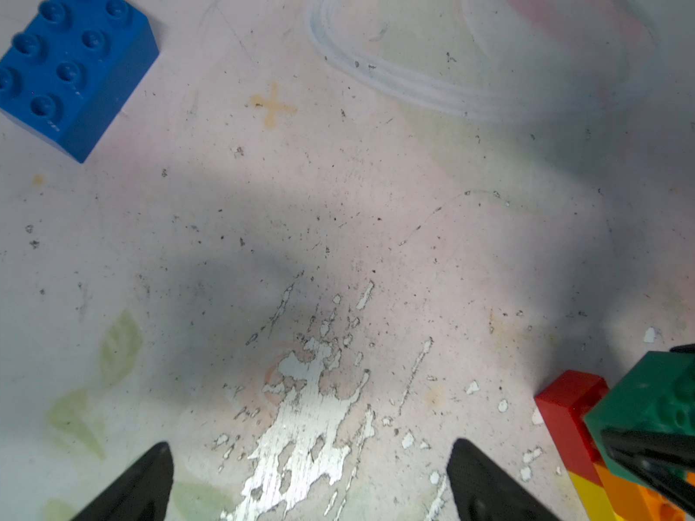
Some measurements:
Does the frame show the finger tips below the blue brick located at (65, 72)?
Yes.
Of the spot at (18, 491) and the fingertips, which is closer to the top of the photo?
The fingertips.
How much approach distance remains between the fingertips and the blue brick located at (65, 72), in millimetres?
78 millimetres.
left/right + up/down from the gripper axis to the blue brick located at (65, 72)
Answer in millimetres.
99 millimetres to the left, then 104 millimetres up.
